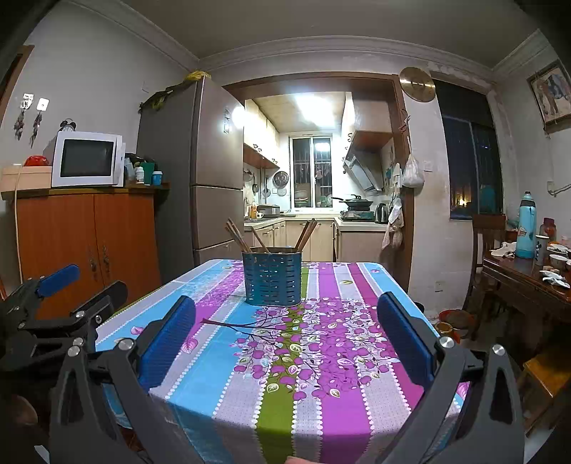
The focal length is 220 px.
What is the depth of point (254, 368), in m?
0.307
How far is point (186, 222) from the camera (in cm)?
111.8
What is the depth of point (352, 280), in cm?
70.4
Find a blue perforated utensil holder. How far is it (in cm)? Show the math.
Position in the image: (272, 277)
Opposite edges: (244, 276), (300, 277)
Span in pixels = √((300 - 244)² + (277 - 276)²) = 56 px
Real span ≈ 14.1 cm
Depth = focal length · real span / span in pixels = 220 · 14.1 / 56 = 55.4 cm
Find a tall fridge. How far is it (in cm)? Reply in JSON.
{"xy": [193, 139], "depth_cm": 104.6}
